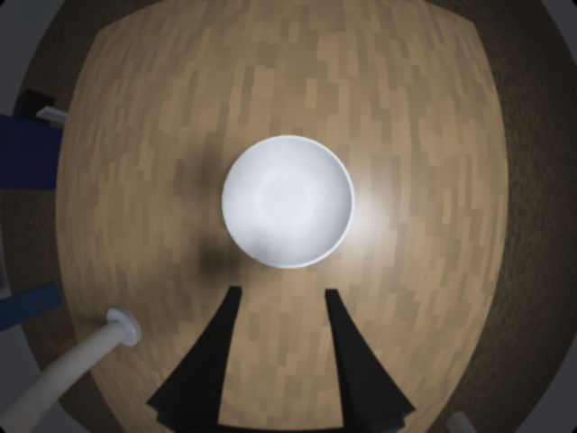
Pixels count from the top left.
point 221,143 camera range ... 31 cm.
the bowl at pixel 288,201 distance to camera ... 30 cm.
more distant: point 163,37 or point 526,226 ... Point 526,226.
